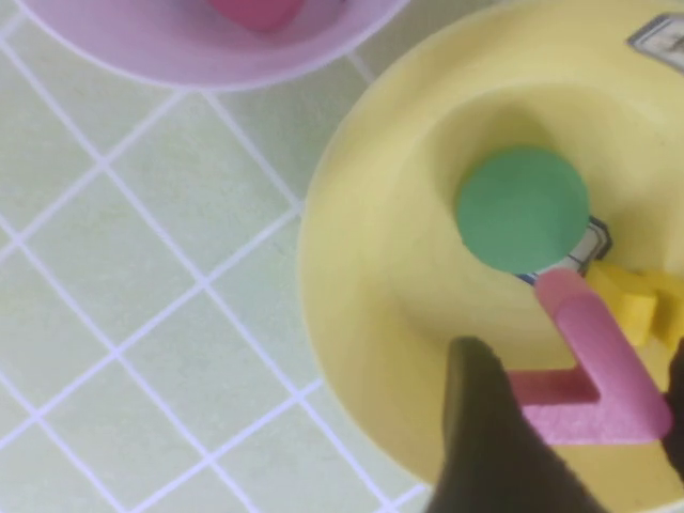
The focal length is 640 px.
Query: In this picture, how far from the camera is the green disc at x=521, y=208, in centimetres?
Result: about 18.1 centimetres
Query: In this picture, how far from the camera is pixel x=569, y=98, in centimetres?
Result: about 18.2 centimetres
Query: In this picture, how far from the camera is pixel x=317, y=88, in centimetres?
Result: about 19.4 centimetres
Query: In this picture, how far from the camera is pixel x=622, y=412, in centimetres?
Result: about 11.3 centimetres
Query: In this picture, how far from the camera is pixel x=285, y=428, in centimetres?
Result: about 22.3 centimetres
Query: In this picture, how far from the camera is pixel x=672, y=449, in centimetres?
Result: about 11.7 centimetres
